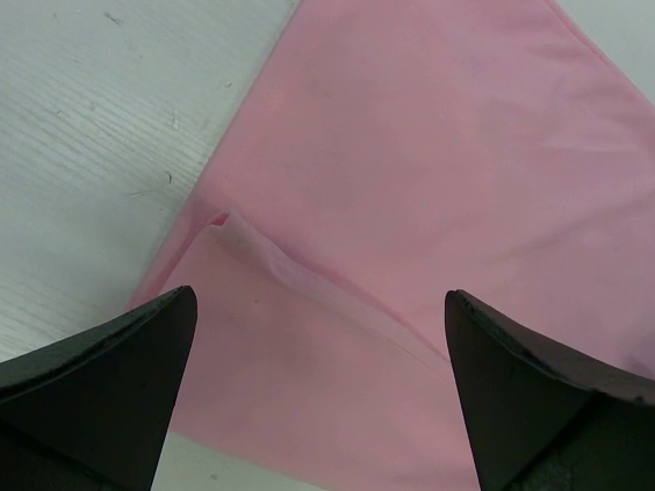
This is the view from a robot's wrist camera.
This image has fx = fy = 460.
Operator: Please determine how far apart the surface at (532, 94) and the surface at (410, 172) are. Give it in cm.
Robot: They're about 10.6 cm apart.
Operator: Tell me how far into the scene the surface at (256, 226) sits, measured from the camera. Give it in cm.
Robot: Approximately 23.7 cm.
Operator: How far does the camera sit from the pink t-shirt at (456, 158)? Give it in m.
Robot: Roughly 0.279 m.
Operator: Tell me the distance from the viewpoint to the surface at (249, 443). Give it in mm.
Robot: It's 248 mm away.
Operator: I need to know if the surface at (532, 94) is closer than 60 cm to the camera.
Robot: Yes
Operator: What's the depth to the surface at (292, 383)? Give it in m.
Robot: I'd estimate 0.253 m.
